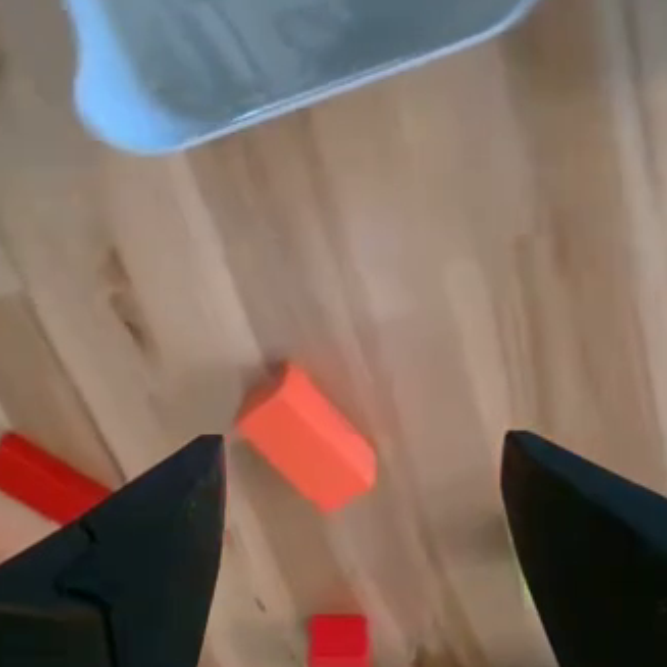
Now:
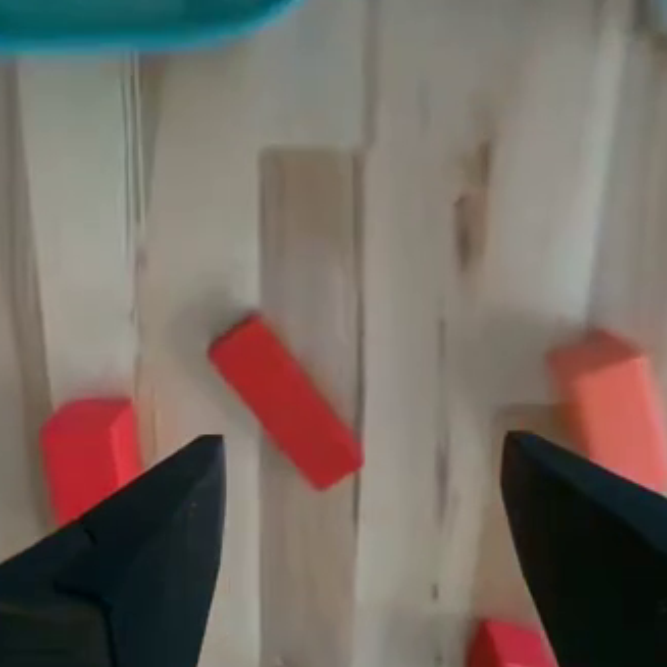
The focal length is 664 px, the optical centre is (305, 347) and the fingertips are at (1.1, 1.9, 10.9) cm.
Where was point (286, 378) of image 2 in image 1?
[56, 474]
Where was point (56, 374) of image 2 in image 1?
out of view
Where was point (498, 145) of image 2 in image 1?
[121, 248]
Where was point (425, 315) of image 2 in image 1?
[136, 394]
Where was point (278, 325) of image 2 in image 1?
[30, 436]
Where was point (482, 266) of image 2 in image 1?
[156, 341]
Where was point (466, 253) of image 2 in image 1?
[138, 336]
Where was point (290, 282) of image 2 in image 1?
[24, 400]
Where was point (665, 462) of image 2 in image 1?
[360, 466]
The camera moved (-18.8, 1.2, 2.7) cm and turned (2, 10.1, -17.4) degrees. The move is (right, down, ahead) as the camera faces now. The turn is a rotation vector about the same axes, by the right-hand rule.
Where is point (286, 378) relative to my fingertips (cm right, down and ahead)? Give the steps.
Same point in image 1: (56, 474)
Lens distortion: small
Corrected for the turn = (56, 474) rotated by (-2, -10.1, 17.4) degrees = (-123, 404)
Disparity in x = -123 - 286 = -409 px
Pixels from centre = -123 - 305 = -428 px
Depth = (focal length * move right - pixels from centre * move ahead) / disparity = (664 * (-18.8) - (-428) * 2.7) / (-409) = (-12483.2 - (-1155.6)) / (-409) = -11327.6 / (-409) = 27.7 cm
Right of the camera = (x - centre x) * depth / focal length = (286 - 305) * 27.7 / 664 = -0.8 cm
Down from the camera = (y - centre y) * depth / focal length = (378 - 347) * 27.7 / 664 = 1.3 cm
Offset = (right, down, depth) - fingertips = (-0.8, 1.3, 27.7) - (1.1, 1.9, 10.9) = (-1.9, -0.6, 16.8) cm
Between the fingers? no
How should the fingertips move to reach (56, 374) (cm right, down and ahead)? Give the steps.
Same point in image 1: out of view, so can't triangulate
Depth: about 27.8 cm
Right of the camera = (x - centre x) * depth / focal length = (56 - 305) * 27.8 / 664 = -10.4 cm
Down from the camera = (y - centre y) * depth / focal length = (374 - 347) * 27.8 / 664 = 1.1 cm
Offset = (right, down, depth) - fingertips = (-10.4, 1.1, 27.8) - (1.1, 1.9, 10.9) = (-11.5, -0.8, 16.9) cm
Between the fingers? no
